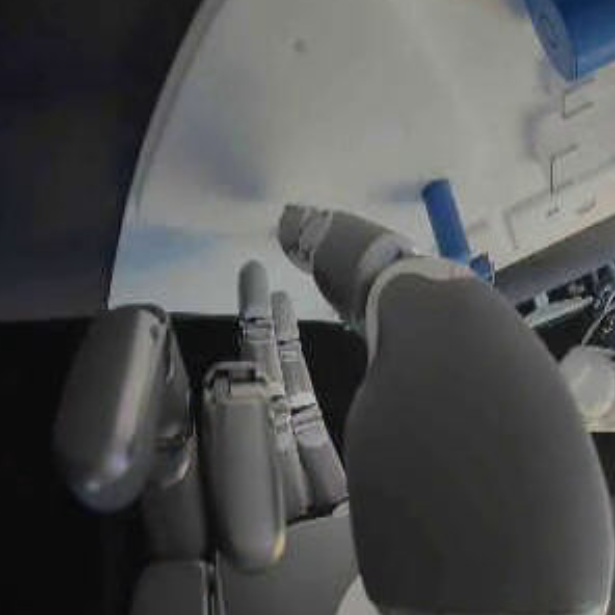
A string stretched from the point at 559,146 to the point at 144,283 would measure twenty-six centimetres.
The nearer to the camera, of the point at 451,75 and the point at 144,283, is the point at 451,75.
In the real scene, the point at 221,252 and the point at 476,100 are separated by sixteen centimetres, point to point.
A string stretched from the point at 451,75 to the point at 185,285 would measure nineteen centimetres.
